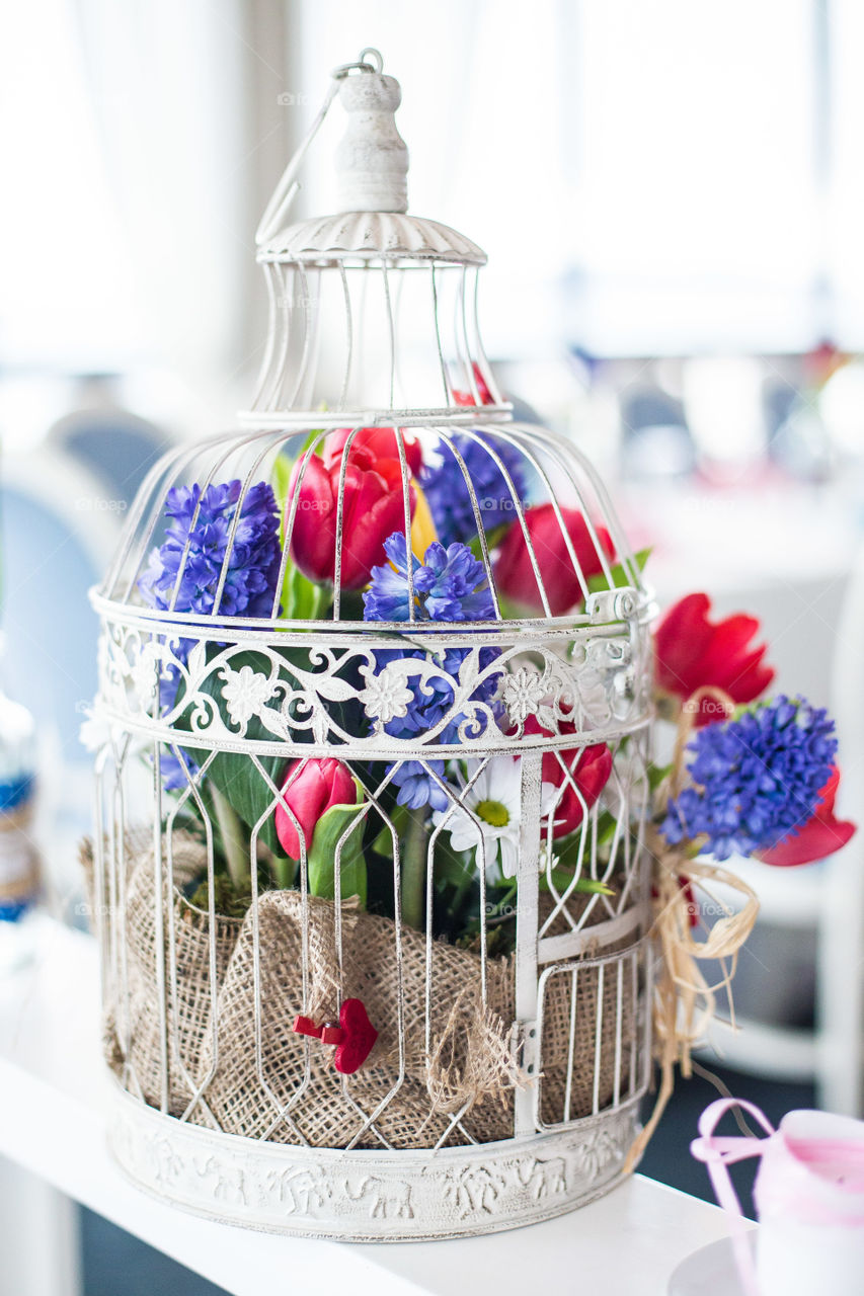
[request] Ignore everything else; how wide is the white birdcage near (415, 749)?
[reply] Around 0.213 m.
[request] From end to end, how long is the red fabric heart near (355, 1037)?
[reply] Around 0.029 m.
[request] Let me know the length of the cage hanging loop near (357, 149).
[reply] Around 0.086 m.
[request] Can you tell how far the white birdcage near (415, 749) is from the camera?
[reply] Around 0.690 m.
